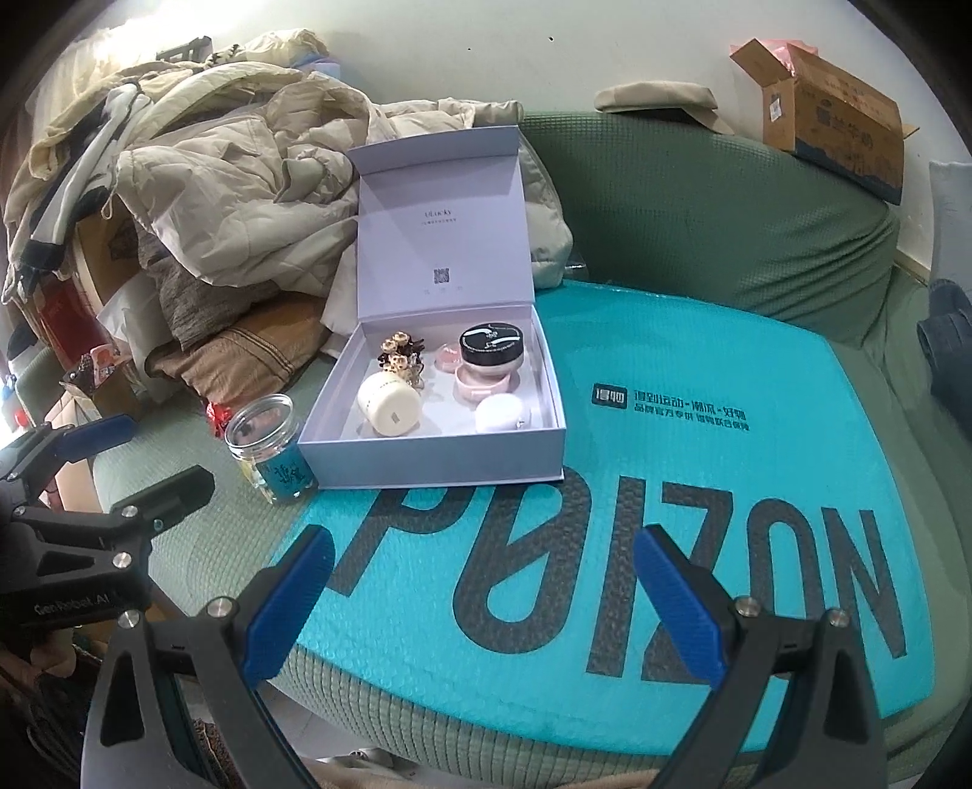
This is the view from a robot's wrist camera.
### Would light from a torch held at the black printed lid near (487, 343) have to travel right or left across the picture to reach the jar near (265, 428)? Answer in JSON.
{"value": "left"}

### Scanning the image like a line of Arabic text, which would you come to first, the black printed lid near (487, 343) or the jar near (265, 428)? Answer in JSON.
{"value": "the black printed lid"}

